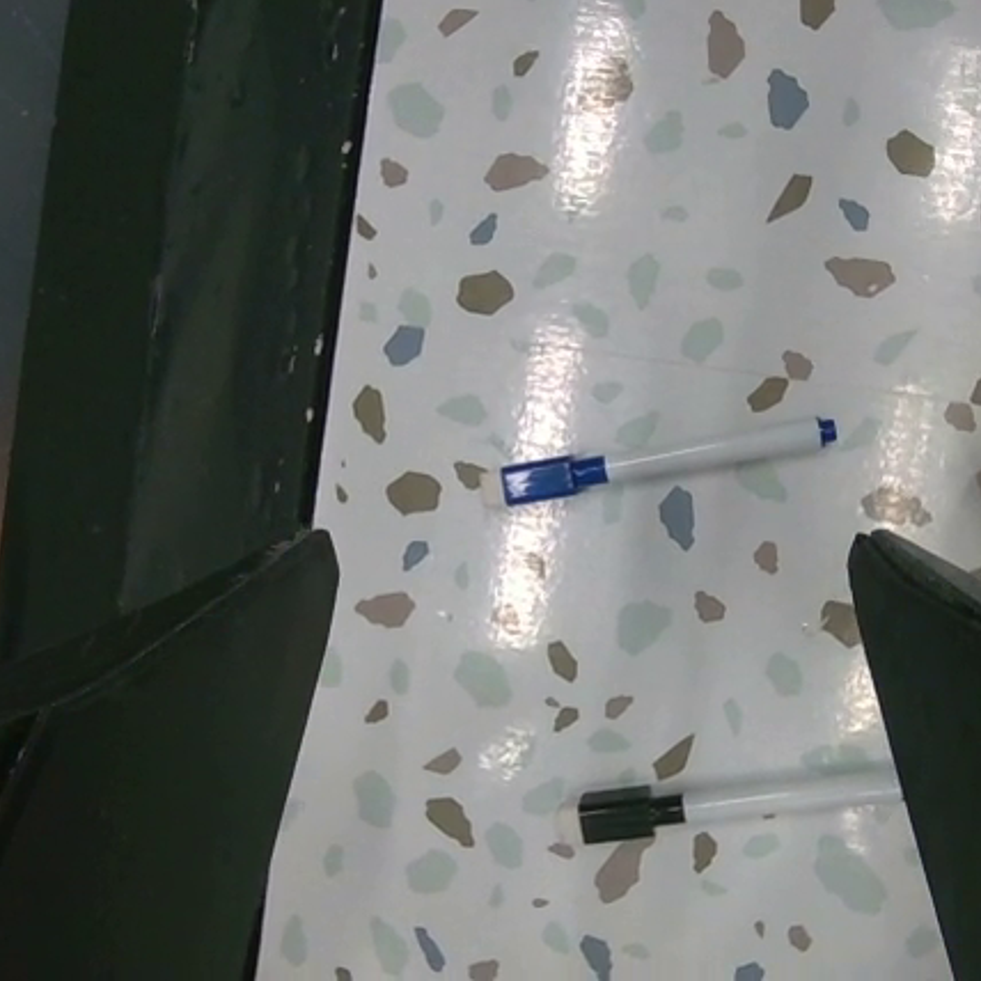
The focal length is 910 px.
how far left-right is the white marker at (606,814) relative to the hand
[centimetres] Answer: right by 0.5 cm
Tool tip moves 2 cm along its heading. Still short of the white marker at (606,814) afterwards? Answer: no
gripper has to go left to reach the blue-capped marker at (528,482)? Answer: yes
How far in the gripper's pointing direction does the blue-capped marker at (528,482) lie beyond the fingertips in centimetres? Answer: 9.3 cm
